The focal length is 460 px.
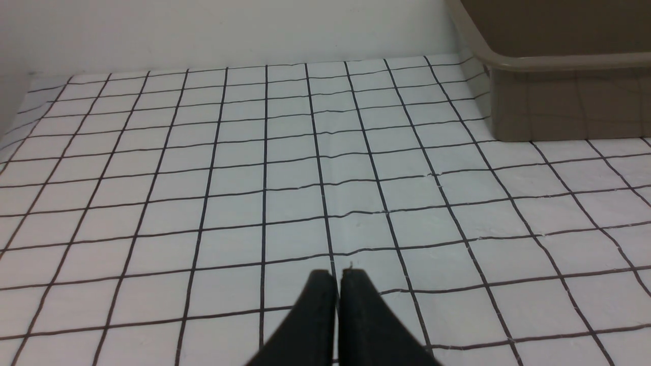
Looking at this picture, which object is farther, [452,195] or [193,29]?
[193,29]

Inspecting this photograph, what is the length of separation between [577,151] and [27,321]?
0.494m

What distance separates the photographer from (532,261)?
0.349m

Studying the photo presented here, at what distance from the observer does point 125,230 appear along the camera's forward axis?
0.399 m

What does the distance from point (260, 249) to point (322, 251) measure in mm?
51

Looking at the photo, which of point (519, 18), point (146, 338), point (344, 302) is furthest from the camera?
point (519, 18)

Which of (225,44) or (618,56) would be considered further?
(225,44)

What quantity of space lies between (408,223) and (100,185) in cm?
29.7

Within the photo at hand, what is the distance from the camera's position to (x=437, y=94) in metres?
0.555

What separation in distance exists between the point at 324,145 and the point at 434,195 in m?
0.133

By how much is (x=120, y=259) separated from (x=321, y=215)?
0.169m

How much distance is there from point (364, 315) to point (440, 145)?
0.402m

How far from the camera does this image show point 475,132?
0.487 meters

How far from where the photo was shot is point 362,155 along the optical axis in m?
0.464

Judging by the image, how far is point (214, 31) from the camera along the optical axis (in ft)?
2.029

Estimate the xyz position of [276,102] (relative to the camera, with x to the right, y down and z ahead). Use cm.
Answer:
(-6.2, -10.6, 56.0)

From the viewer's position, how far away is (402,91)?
56.1cm

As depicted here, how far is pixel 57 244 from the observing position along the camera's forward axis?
38.9 centimetres

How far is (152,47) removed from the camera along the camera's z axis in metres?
0.628

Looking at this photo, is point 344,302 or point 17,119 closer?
point 344,302

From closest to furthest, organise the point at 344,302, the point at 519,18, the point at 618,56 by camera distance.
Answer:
the point at 344,302
the point at 618,56
the point at 519,18

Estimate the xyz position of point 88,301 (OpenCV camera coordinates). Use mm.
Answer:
(-177, 83, 342)

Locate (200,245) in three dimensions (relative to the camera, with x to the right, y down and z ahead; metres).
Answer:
(-0.106, 0.047, 0.381)
